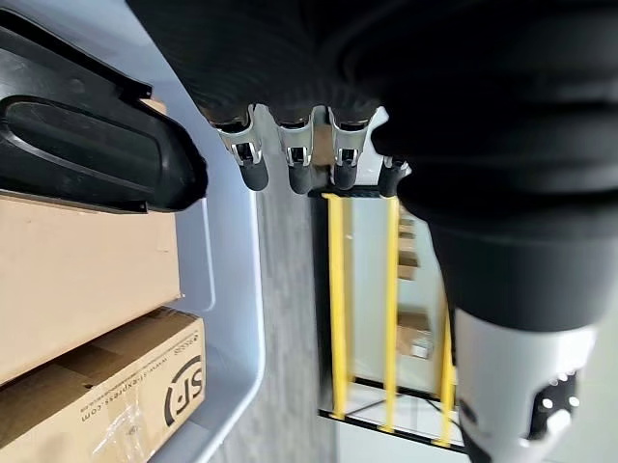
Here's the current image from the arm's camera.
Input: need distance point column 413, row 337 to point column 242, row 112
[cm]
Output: 148.3 cm
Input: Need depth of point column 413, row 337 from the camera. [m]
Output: 1.429 m
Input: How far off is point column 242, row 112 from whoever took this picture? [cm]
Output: 10.6 cm
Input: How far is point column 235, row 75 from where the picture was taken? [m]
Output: 0.076 m
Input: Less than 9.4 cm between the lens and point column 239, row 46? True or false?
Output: True
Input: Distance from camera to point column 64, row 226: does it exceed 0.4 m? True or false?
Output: False
